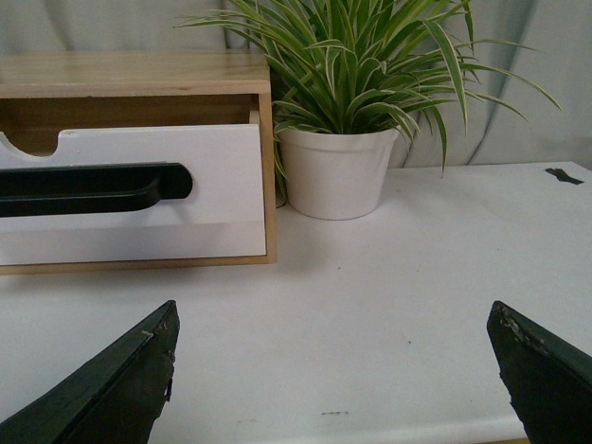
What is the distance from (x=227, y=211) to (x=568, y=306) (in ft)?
1.201

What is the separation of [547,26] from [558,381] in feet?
2.362

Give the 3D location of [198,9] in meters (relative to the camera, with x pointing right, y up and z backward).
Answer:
(-0.139, 0.302, -0.534)

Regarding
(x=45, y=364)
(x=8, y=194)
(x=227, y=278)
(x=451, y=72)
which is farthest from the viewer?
(x=227, y=278)

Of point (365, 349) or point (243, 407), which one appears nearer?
point (243, 407)

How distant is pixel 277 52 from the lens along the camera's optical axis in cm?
48.7

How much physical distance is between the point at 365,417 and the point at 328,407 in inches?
1.15

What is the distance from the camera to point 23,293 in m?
0.415

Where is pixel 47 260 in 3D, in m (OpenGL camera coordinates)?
(-0.289, -0.045, -0.435)

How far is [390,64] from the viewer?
0.473 m

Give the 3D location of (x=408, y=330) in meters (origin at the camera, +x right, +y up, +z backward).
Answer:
(0.110, -0.106, -0.365)

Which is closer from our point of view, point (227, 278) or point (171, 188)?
point (171, 188)

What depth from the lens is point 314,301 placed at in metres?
0.403

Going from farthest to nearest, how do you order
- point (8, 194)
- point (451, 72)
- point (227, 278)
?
point (227, 278), point (451, 72), point (8, 194)

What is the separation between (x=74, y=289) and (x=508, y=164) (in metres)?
0.754

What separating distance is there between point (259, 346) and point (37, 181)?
0.227 meters

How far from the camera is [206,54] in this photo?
0.510 meters

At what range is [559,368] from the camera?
75mm

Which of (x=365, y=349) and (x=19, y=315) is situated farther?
(x=19, y=315)

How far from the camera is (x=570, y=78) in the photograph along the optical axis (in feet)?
2.143

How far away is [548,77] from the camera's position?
0.648 meters

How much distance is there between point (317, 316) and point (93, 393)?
33.0cm

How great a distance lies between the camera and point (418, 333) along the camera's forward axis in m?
0.363
